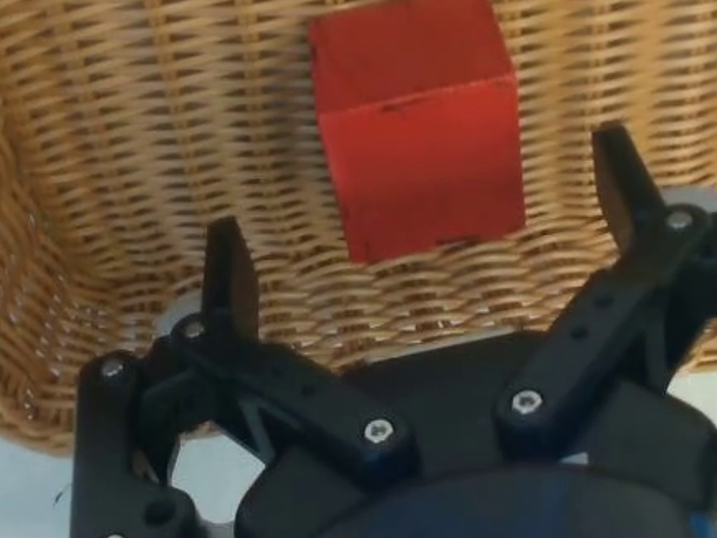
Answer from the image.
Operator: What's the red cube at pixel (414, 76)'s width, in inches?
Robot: around 1.9 inches
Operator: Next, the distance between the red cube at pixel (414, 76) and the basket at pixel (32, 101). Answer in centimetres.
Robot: around 11.8 centimetres
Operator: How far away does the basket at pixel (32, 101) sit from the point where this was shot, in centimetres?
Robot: around 30.0 centimetres
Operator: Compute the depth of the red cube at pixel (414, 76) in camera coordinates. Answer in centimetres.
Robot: around 25.2 centimetres
